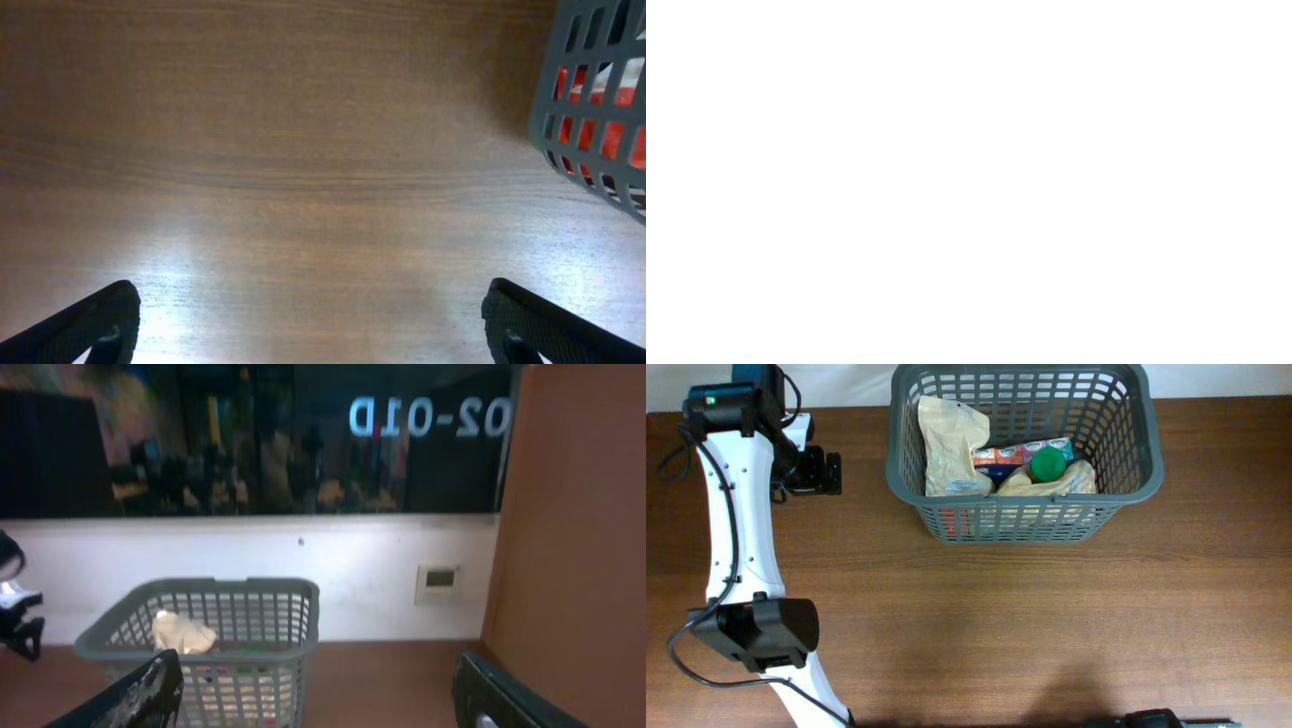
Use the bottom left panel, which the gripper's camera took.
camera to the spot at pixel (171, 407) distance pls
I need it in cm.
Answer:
80.4 centimetres.
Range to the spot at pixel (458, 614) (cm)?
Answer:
99.7 centimetres.
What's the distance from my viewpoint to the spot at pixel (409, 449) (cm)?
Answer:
84.9 centimetres.
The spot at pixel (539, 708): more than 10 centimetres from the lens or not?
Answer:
No.
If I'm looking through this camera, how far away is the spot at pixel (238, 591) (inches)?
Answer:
31.8 inches.
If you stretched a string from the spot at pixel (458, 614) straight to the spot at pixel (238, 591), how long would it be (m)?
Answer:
0.657 metres.
